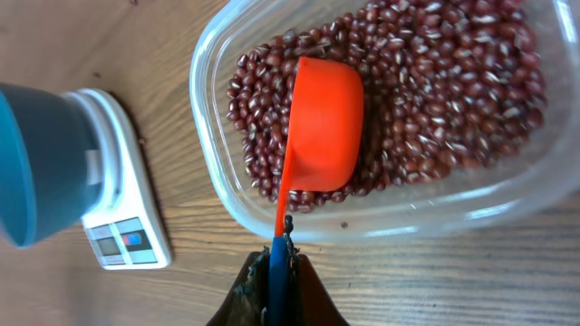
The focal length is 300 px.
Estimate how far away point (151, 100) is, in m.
0.305
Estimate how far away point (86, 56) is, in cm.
37.0
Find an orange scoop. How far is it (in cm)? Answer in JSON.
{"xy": [324, 128], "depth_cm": 11.6}
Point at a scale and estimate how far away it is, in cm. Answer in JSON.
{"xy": [121, 221], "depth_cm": 33.5}
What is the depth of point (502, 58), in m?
0.111
